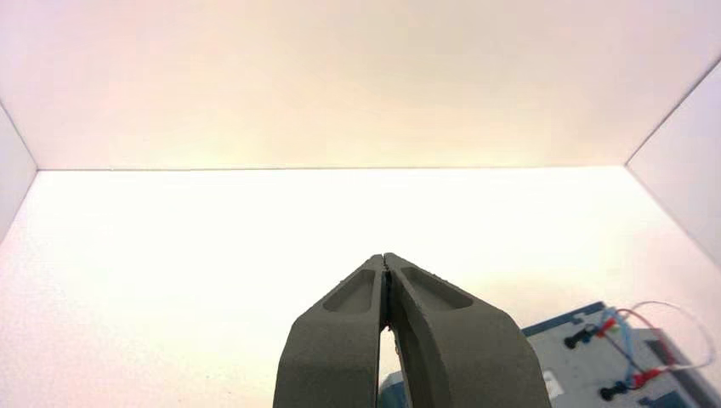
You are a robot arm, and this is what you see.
- Do you think the spot at x=677, y=127 or the spot at x=103, y=267 is closer to the camera?
= spot at x=103, y=267
- Please give distance of the spot at x=302, y=137 from the spot at x=644, y=206. (Unit: m) Leave out the unit.
= 0.686
- Which is farther from the spot the photo was taken from, the spot at x=644, y=206 or the spot at x=25, y=198?
= spot at x=644, y=206
- Can you tell how far the spot at x=121, y=322 is from the camera in m? Leave out the unit.
= 0.429
- Judging from the image, how far is the spot at x=25, y=198 from the spot at x=90, y=102 in m? Leave out the unit.
= 0.173
- If I'm looking through this camera, how far away is the spot at x=90, y=102 in m? Leave out the unit.
= 0.489
